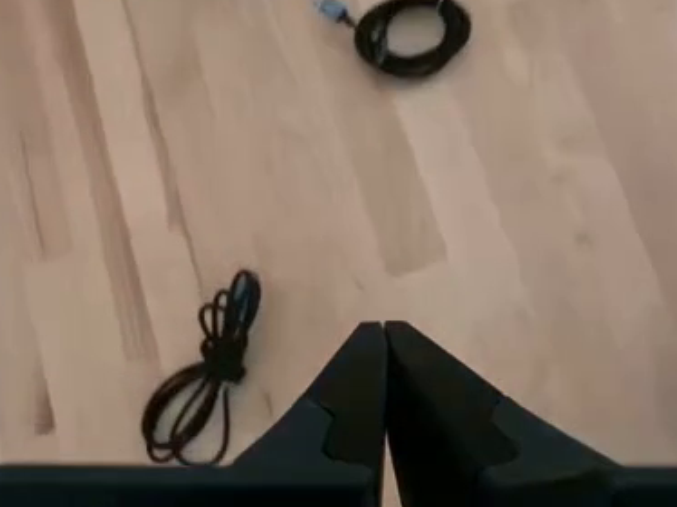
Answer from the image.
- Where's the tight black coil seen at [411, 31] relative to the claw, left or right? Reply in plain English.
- The tight black coil seen at [411, 31] lies to the gripper's right.
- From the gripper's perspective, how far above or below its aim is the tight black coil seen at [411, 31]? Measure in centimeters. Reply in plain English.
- The vertical component of the tight black coil seen at [411, 31]'s offset from the gripper axis, in the wrist image, is 5.0cm up.
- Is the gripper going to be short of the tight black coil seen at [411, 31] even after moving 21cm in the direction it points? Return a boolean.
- True
